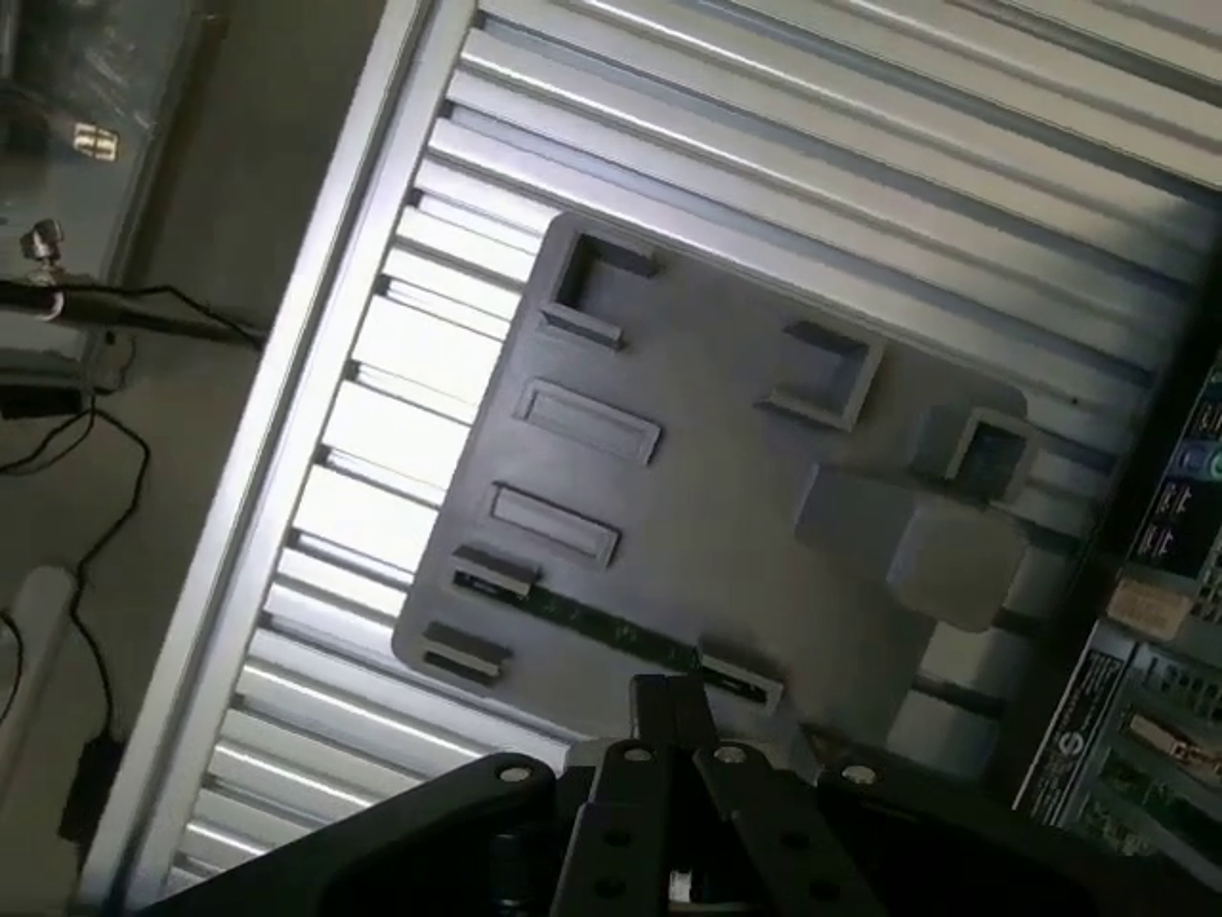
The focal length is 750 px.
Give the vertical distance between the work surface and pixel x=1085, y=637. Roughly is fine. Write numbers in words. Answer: two centimetres
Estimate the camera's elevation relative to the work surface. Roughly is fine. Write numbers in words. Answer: thirty-three centimetres
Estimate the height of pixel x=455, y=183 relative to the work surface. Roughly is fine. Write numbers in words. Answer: zero centimetres
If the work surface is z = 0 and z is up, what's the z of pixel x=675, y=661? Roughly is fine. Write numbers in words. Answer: three centimetres
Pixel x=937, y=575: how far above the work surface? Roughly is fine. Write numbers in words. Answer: fourteen centimetres
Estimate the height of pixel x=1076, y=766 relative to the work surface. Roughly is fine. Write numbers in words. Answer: two centimetres
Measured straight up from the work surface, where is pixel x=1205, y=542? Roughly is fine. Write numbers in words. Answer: five centimetres
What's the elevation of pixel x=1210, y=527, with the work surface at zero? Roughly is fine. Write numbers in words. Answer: five centimetres
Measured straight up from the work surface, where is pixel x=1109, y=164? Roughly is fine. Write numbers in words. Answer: zero centimetres
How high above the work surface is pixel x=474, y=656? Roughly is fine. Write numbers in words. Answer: three centimetres
